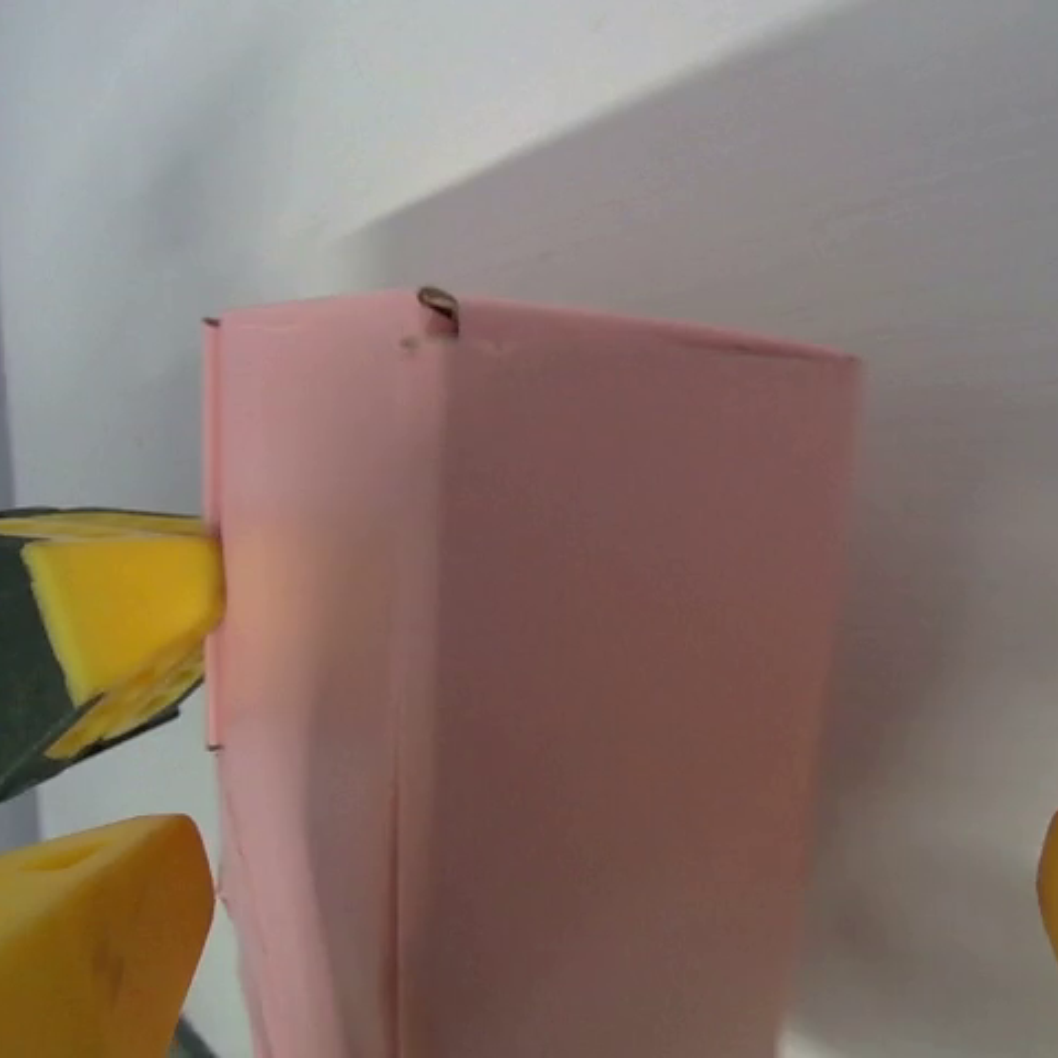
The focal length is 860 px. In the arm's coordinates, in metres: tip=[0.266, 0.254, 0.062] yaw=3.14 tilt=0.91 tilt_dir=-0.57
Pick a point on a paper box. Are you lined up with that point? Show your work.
Paper box: at (569, 664)
Where the gripper would land, going straight down: (847, 771)
Gap right in the picture ≈ 0.012 m (as if seen from straight overhead; perspective puts the point's pixel left of the landing spot)
Gap up in the picture ≈ 0.025 m
Picture right, in the arm's axes = (cos(yaw), sin(yaw)) = (cos(3.14), sin(3.14)) = (-1.000, 0.002)
Picture up, in the arm's axes = (-sin(yaw), cos(yaw)) = (-0.002, -1.000)
Move = gap right · picture right + gap up · picture up = 0.012 · (-1.000, 0.002) + 0.025 · (-0.002, -1.000) = (-0.012, -0.025) m
New position = tip + move = (0.266, 0.254) + (-0.012, -0.025) = (0.254, 0.229) m
Length of the move = √((-0.012)² + (-0.025)²) = 0.028 m
Lined up (within 0.02 m)? 0.028 ≥ 0.02, so no
